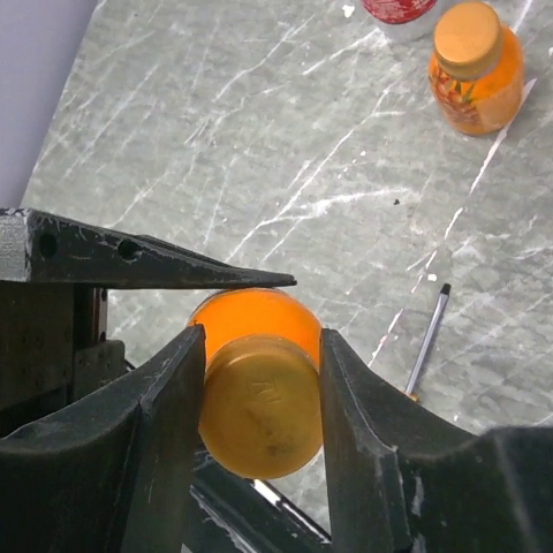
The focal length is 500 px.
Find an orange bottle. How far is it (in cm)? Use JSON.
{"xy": [477, 58], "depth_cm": 30.2}
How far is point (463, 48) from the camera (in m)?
0.305
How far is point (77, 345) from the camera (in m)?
0.203
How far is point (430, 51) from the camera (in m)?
0.429
